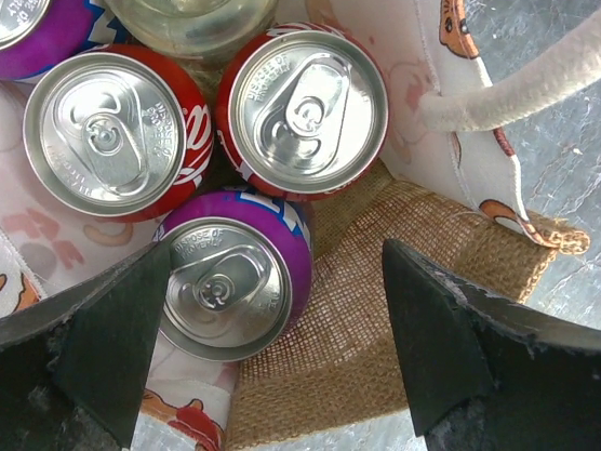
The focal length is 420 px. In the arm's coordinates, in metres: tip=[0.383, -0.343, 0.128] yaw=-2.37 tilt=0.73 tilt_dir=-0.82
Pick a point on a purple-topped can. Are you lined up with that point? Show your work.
Purple-topped can: at (240, 242)
Spot straight below the gripper: (272, 245)
Offset right in the picture ~ -0.011 m
Offset up in the picture ~ 0.002 m
Picture right, in the arm's axes = (cos(yaw), sin(yaw)) = (cos(-2.37), sin(-2.37)) = (-0.717, -0.697)
Picture up, in the arm's axes = (-sin(yaw), cos(yaw)) = (0.697, -0.717)
Move = offset right * picture right + offset up * picture up = -0.011 * (-0.717, -0.697) + 0.002 * (0.697, -0.717) = (0.009, 0.006) m
Goal = tip + move = (0.383, -0.343) + (0.009, 0.006) = (0.392, -0.337) m
Length of the move = sqrt(0.009**2 + 0.006**2) = 0.011 m
Lined up (within 0.02 m)? 0.011 < 0.02, so yes
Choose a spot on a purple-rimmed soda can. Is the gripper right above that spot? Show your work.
Purple-rimmed soda can: at (16, 4)
Spot straight below the gripper: (272, 245)
Offset right in the picture ~ -0.078 m
Offset up in the picture ~ 0.079 m
Picture right, in the arm's axes = (cos(yaw), sin(yaw)) = (cos(-2.37), sin(-2.37)) = (-0.717, -0.697)
Picture up, in the arm's axes = (-sin(yaw), cos(yaw)) = (0.697, -0.717)
Move = offset right * picture right + offset up * picture up = -0.078 * (-0.717, -0.697) + 0.079 * (0.697, -0.717) = (0.111, -0.002) m
Goal = tip + move = (0.383, -0.343) + (0.111, -0.002) = (0.494, -0.345) m
Length of the move = sqrt(0.111**2 + (-0.002)**2) = 0.111 m
Lined up (within 0.02 m)? 0.111 >= 0.02, so no
